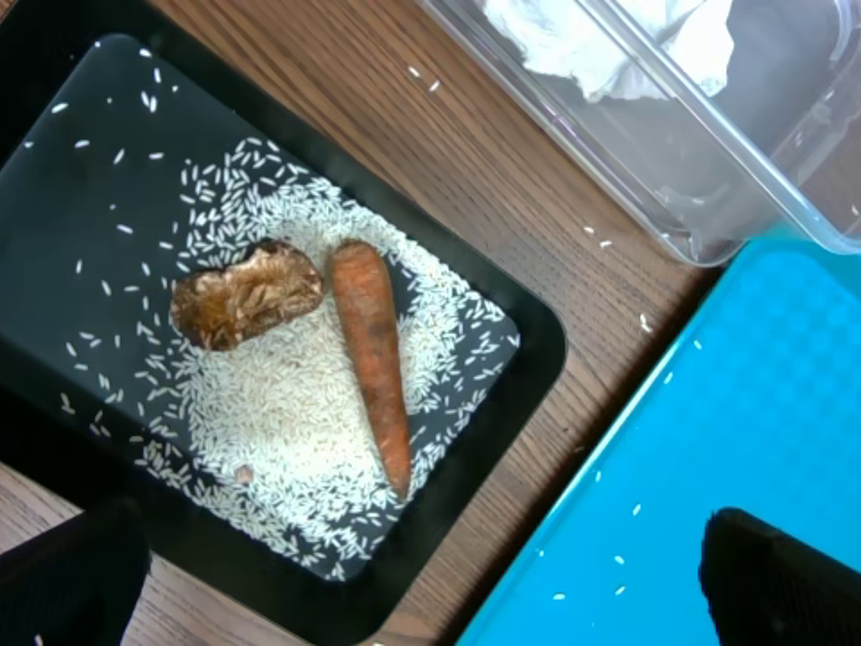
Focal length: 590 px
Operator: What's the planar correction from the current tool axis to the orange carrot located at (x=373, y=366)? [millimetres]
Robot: Left 24 mm, then down 63 mm.
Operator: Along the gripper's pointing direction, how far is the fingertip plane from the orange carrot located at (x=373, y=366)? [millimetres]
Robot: 161 mm.
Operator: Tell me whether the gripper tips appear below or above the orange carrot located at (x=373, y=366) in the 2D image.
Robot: Below.
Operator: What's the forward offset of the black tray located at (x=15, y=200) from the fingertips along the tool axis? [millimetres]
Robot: 188 mm.
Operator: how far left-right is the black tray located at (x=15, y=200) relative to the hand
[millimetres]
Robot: Left 186 mm.
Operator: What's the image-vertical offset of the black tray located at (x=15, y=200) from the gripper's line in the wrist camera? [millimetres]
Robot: Up 8 mm.
